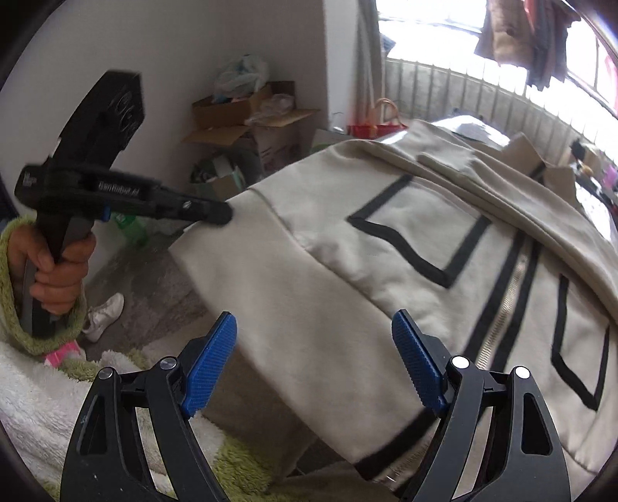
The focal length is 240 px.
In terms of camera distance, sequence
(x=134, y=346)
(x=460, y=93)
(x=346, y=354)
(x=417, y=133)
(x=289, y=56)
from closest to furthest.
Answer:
1. (x=346, y=354)
2. (x=417, y=133)
3. (x=134, y=346)
4. (x=289, y=56)
5. (x=460, y=93)

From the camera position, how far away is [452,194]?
0.243 meters

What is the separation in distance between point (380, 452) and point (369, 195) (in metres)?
0.232

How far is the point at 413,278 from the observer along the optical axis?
0.579 ft

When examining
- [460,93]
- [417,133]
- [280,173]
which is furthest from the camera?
[460,93]

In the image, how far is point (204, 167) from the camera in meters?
0.951

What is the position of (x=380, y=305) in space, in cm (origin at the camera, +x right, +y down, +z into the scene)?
(4.7, 3.7, 16.6)

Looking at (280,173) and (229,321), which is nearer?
(229,321)

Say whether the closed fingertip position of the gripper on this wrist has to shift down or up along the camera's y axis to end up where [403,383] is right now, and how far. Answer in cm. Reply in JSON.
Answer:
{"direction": "down", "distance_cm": 4.7}

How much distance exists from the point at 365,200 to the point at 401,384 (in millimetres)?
176

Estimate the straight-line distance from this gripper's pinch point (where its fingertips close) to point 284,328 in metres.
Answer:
0.047

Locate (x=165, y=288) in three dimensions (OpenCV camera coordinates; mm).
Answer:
(-580, 133, 792)

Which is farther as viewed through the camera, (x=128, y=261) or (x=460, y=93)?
(x=460, y=93)

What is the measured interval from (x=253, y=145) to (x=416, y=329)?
3.268 feet

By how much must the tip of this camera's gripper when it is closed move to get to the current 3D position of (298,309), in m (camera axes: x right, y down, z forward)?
(-0.013, 0.005, 0.047)

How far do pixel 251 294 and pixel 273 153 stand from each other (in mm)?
973

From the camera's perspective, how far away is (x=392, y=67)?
64.79 inches

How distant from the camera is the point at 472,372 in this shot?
64 mm

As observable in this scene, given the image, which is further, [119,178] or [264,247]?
[264,247]

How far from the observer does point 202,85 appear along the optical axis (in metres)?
0.892

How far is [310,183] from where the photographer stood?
0.855 ft

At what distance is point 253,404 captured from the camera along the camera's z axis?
0.186 meters

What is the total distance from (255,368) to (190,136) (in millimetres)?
1199

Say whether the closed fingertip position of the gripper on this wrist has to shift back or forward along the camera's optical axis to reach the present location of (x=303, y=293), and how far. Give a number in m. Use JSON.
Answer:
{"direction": "forward", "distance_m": 0.055}

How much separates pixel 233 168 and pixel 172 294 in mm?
565

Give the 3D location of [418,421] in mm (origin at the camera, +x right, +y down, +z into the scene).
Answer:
(66, 106, 113)

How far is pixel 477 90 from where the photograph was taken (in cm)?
129.6
